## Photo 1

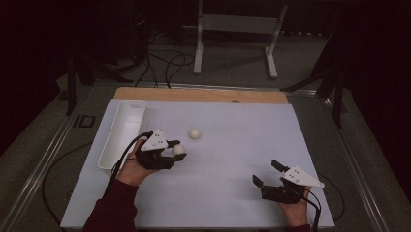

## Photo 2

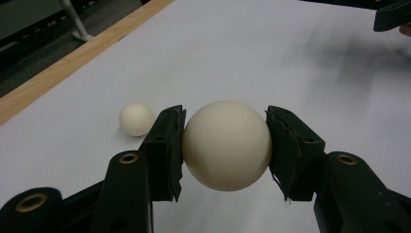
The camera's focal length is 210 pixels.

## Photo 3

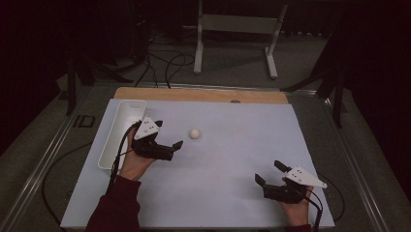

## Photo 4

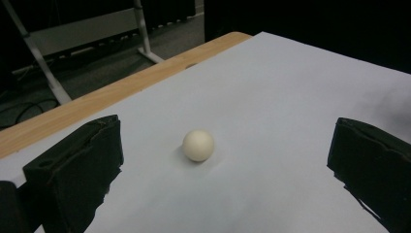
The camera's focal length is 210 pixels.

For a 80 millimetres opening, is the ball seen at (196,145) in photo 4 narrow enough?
Yes.
